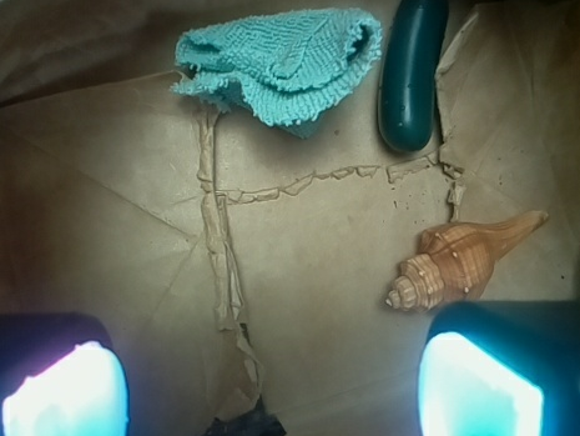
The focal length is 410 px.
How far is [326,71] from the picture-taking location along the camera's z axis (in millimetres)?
128

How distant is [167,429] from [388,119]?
156 millimetres

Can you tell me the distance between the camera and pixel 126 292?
0.539 feet

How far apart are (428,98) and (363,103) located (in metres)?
0.028

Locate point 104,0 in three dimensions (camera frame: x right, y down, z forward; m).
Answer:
(-0.070, -0.082, 0.145)

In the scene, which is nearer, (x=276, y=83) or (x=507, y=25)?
(x=276, y=83)

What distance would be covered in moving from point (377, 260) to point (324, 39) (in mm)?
95

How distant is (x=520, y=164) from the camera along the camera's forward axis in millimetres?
192

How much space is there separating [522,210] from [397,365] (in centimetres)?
9.0

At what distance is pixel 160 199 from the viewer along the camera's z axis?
0.167 meters

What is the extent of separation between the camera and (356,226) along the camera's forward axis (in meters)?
0.182

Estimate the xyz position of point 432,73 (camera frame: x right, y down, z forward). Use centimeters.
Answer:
(5.9, -5.9, 16.8)

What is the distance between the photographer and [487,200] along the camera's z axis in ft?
0.621

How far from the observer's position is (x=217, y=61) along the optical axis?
14.4cm

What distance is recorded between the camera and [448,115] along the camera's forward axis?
0.178 metres

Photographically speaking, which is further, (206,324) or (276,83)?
(206,324)

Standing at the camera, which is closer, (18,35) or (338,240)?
(18,35)

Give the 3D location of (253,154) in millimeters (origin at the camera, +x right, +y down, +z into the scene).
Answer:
(-15, -27, 175)

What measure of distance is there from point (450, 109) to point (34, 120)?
177 millimetres

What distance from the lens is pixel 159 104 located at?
0.544 ft

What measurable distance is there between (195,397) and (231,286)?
0.048 meters
